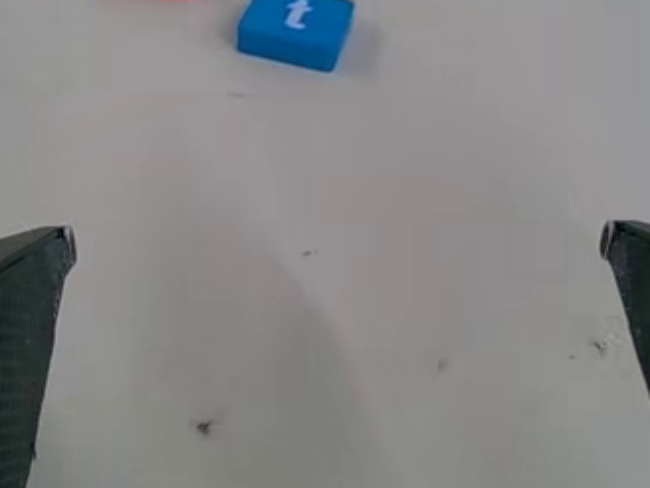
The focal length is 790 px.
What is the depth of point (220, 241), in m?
0.189
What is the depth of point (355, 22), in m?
0.270
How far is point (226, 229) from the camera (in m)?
0.192
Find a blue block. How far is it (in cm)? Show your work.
Pixel: (290, 24)
Opposite edges: (245, 14), (345, 37)
Size in pixels = sqrt((345 - 245)**2 + (37 - 14)**2) = 103 px
Actual size ~ 3.2 cm
Distance = focal length * actual size / size in pixels = 790 * 3.2 / 103 = 24.5 cm
